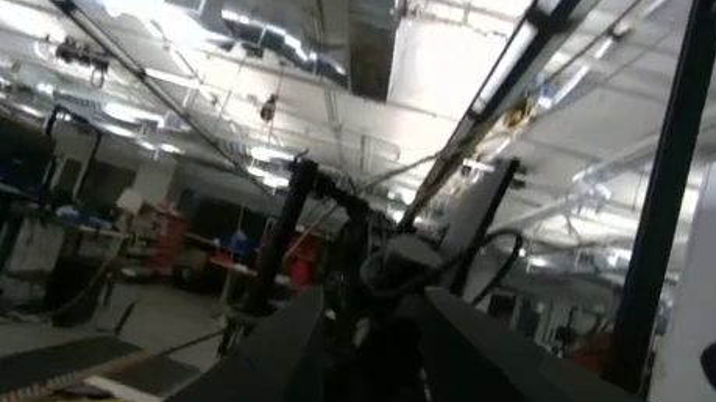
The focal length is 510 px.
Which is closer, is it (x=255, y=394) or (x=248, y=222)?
(x=255, y=394)

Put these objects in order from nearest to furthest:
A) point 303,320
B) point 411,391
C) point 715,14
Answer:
point 303,320 → point 411,391 → point 715,14

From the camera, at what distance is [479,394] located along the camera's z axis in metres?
0.07

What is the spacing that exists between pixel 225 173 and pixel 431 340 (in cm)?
506.2

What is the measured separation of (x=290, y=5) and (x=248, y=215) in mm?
2471

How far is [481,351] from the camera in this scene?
7.5 centimetres

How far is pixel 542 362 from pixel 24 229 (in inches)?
220.38

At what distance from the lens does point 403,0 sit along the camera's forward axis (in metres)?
2.10

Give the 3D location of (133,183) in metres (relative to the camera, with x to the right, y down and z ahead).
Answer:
(-2.190, -0.175, 4.803)

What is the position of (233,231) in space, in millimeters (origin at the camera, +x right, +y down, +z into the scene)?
(-1212, 296, 4831)

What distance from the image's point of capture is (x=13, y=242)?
4.61 meters

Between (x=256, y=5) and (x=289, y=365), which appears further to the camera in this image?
(x=256, y=5)

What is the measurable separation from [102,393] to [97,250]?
4384 millimetres

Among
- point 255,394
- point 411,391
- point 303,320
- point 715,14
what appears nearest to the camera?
point 255,394

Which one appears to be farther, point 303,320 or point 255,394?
point 303,320

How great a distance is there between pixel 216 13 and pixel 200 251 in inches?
101.74

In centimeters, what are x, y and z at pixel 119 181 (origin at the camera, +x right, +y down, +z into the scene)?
(-232.1, -19.0, 478.3)

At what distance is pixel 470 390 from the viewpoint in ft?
0.26

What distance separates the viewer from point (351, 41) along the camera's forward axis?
243.2 cm

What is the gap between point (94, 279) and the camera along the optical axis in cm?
458.7

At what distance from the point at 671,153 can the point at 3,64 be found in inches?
220.52

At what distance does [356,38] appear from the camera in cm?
238.7

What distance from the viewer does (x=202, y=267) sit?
4748 millimetres
